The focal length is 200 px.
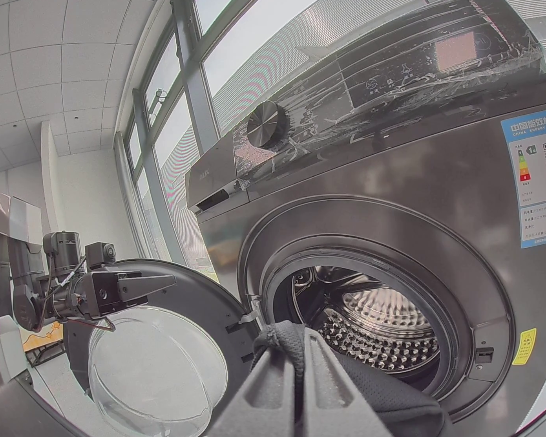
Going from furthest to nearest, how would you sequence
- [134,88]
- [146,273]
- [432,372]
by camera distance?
1. [134,88]
2. [146,273]
3. [432,372]

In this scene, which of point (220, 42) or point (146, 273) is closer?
point (146, 273)

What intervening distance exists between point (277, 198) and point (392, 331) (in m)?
0.482

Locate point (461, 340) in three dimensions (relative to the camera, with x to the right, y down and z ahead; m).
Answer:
(0.211, 0.140, 0.151)

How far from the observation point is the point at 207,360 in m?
0.346

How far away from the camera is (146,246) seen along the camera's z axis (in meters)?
3.194

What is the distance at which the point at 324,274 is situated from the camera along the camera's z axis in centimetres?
63.8

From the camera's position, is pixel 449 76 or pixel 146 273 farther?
pixel 146 273

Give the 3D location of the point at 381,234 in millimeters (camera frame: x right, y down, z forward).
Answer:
(114, 17, 198)

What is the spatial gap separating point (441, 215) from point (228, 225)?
1.055 ft

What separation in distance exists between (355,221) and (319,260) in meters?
0.074

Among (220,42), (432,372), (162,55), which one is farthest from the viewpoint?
(162,55)

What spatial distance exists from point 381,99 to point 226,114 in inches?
56.48

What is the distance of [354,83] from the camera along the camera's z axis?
16.6cm

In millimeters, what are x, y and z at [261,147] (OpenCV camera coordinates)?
(-16, -89, 247)

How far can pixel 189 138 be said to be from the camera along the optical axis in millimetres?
1732

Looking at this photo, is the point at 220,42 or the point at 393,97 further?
the point at 220,42

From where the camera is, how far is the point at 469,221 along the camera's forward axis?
0.130 meters

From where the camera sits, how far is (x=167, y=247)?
2.563 metres

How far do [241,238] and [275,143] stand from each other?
0.597ft

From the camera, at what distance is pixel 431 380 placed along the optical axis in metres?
0.193

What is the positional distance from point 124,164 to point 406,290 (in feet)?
14.064

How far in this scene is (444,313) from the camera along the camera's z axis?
162 mm
